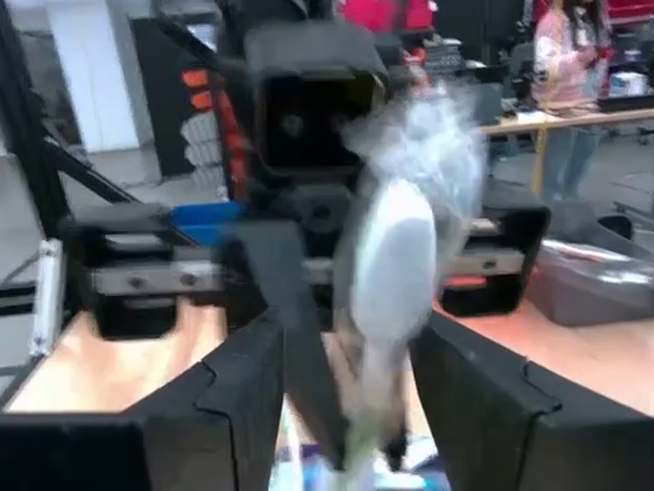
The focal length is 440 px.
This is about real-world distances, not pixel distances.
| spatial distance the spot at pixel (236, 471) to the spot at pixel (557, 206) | 68.1 cm. |
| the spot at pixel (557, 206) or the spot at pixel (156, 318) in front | The spot at pixel (156, 318). |
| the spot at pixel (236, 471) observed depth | 6.0 cm. |
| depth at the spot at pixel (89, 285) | 16.0 cm. |
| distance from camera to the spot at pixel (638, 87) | 229.9 cm. |
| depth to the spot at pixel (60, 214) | 55.9 cm. |
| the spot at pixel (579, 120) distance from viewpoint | 211.3 cm. |
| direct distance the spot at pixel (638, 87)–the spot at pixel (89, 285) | 282.8 cm. |
